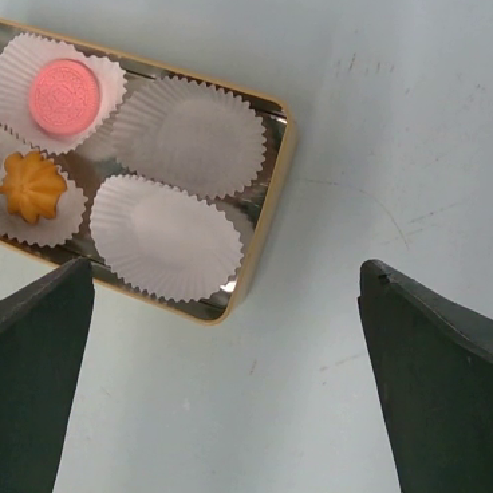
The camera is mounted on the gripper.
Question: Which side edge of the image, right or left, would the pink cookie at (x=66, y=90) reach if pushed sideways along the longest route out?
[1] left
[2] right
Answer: 2

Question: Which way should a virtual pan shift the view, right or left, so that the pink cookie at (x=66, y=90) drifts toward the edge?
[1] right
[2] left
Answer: 1

